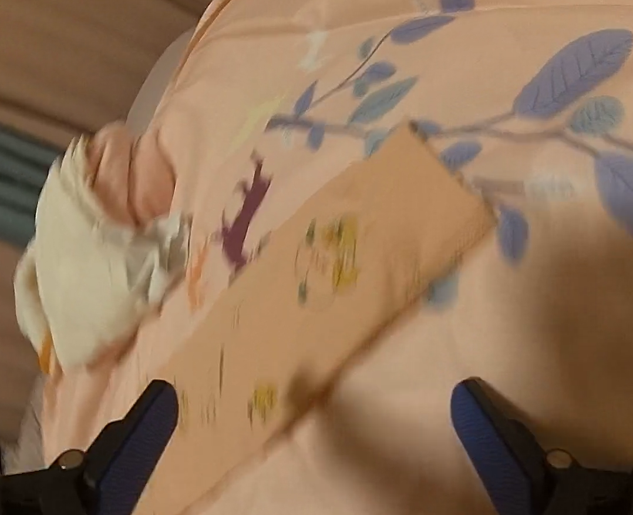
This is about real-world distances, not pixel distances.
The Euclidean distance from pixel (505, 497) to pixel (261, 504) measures 15.7 centimeters.
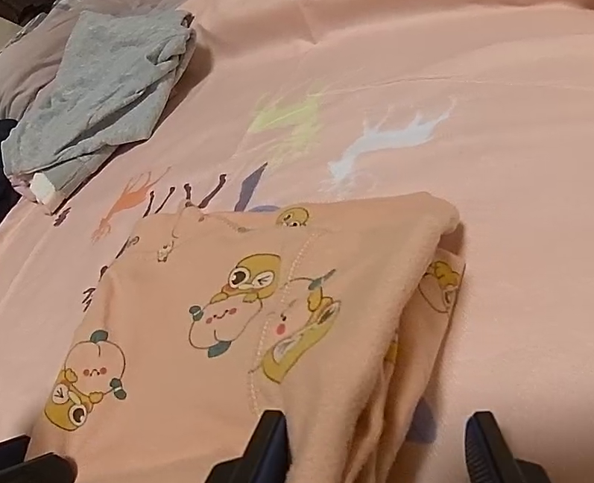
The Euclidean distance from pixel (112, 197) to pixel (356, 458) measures 35.0 centimeters.
